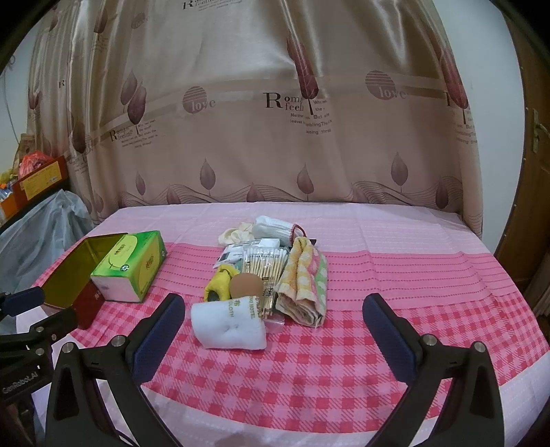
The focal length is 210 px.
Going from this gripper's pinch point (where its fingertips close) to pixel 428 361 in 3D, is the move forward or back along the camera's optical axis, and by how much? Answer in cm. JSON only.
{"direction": "back", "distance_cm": 8.2}

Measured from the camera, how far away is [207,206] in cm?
59.0

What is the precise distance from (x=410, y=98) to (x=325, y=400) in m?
0.597

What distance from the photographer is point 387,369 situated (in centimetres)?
17.1

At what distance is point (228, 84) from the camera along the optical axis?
1.395ft

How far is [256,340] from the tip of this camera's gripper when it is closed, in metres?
0.108

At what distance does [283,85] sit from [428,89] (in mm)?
368

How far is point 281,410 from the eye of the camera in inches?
5.91

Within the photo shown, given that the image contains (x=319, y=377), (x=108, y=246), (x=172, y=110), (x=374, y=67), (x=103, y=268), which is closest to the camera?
(x=319, y=377)

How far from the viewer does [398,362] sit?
0.061m

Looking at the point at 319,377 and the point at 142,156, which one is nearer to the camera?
the point at 319,377

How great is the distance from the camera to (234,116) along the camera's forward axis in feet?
1.541

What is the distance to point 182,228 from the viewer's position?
1.595ft

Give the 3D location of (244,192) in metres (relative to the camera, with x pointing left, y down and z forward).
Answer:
(0.083, -0.115, 0.582)

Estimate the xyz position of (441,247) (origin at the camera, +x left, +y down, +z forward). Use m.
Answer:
(-0.347, 0.029, 0.339)

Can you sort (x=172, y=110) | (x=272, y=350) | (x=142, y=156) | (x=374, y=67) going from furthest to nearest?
1. (x=142, y=156)
2. (x=172, y=110)
3. (x=374, y=67)
4. (x=272, y=350)

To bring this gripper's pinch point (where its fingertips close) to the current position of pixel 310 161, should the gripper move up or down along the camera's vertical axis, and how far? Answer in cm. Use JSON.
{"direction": "up", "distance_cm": 21.2}

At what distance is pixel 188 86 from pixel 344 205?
1.733 ft

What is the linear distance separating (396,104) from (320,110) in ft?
0.669

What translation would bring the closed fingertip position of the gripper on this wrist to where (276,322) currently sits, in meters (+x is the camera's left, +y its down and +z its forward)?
(-0.002, 0.073, 0.115)

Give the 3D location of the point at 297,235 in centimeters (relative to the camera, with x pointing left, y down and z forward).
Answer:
(-3.8, 0.3, 34.5)

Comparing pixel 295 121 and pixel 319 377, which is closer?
pixel 319 377

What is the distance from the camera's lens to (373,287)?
28.1 cm

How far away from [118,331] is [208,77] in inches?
23.16

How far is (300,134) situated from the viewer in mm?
466

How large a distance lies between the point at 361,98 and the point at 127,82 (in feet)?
2.420

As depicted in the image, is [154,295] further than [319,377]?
Yes
